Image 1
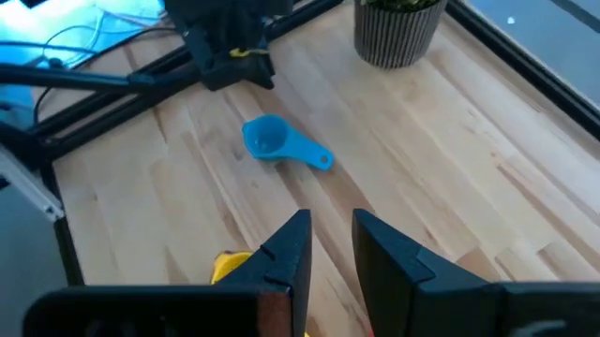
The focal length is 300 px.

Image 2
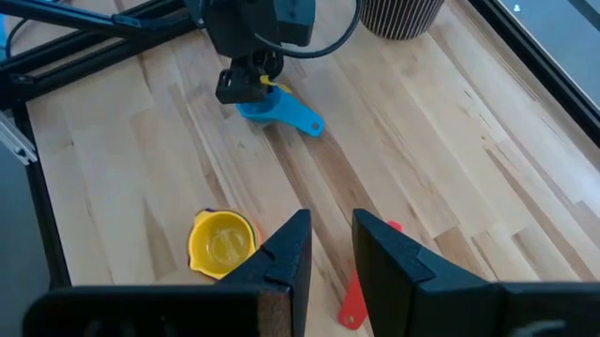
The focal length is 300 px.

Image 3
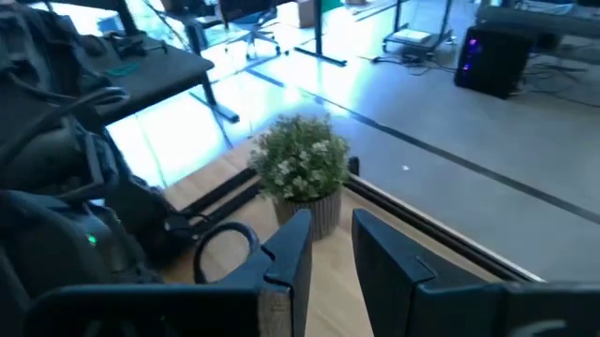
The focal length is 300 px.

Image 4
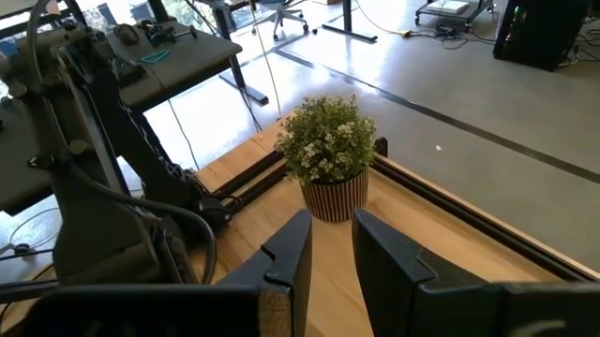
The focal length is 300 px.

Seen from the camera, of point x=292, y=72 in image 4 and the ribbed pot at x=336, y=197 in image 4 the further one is point x=292, y=72 in image 4.
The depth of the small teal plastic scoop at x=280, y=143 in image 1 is 45.4 centimeters.
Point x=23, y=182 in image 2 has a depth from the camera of 44.0 centimeters.
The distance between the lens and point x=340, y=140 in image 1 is 47.1 centimeters.
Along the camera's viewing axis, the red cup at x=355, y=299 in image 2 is 36.1 centimeters out.
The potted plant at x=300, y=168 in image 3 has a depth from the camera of 46.6 centimeters.
